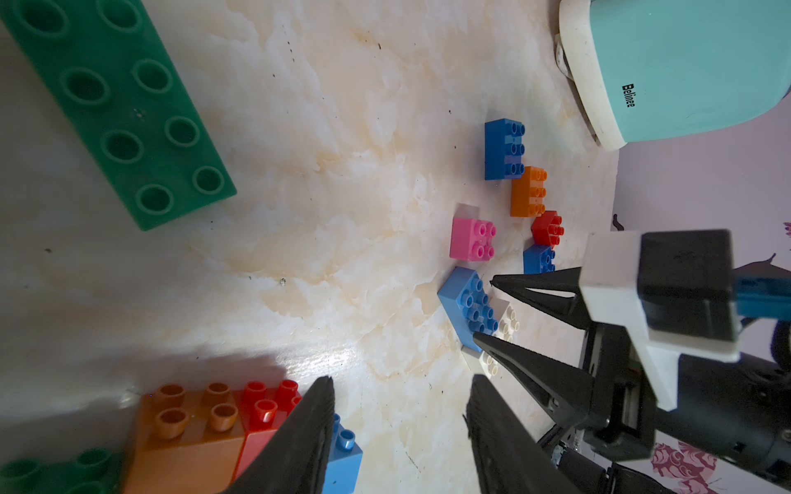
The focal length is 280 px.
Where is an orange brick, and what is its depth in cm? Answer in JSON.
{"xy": [528, 192], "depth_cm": 27.8}
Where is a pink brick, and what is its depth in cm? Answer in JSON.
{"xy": [473, 234], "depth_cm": 21.6}
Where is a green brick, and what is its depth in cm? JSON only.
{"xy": [92, 45], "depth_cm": 7.7}
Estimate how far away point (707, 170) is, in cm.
54.0
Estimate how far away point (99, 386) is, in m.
0.098
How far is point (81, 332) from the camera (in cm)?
9.4
